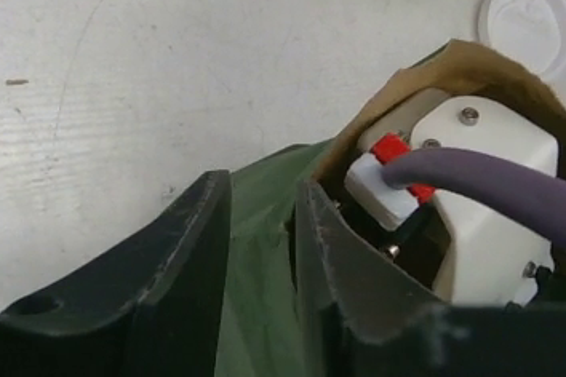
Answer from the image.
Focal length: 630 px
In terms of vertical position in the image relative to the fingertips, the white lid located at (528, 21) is further up.
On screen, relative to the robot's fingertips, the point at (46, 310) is lower.
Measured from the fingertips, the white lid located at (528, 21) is 0.430 meters away.
